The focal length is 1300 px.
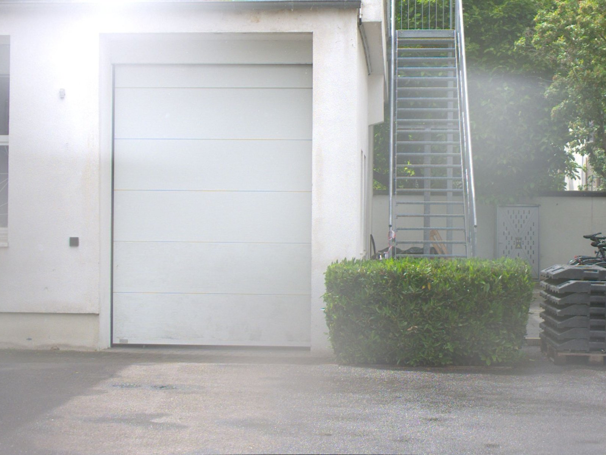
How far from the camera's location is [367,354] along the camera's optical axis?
12693 millimetres

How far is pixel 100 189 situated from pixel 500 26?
12.9m

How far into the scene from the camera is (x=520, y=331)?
12.8m

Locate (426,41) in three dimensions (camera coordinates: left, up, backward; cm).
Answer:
(-214, 319, -2250)

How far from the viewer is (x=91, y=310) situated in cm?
1489

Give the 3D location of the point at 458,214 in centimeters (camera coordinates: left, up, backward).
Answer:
(-277, 23, -2313)

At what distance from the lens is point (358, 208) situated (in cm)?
1464

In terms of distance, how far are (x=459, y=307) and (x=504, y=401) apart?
1.99 m

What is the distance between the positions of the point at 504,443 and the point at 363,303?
4265 millimetres

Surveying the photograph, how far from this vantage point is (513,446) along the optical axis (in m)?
8.58

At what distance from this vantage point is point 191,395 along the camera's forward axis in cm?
1055

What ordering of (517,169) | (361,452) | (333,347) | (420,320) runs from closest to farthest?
(361,452) < (420,320) < (333,347) < (517,169)

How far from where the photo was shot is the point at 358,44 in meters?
14.6

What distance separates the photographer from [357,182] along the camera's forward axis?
1465 cm

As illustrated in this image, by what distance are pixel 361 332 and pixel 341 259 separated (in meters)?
2.05

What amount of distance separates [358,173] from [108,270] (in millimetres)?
3074

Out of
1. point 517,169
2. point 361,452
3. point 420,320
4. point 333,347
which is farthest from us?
point 517,169

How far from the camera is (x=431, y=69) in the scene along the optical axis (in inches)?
859

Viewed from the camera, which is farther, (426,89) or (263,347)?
(426,89)

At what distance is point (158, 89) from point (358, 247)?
3144 millimetres

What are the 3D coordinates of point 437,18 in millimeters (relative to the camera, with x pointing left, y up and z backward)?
(-2733, 4212, -26341)

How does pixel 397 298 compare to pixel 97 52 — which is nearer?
pixel 397 298
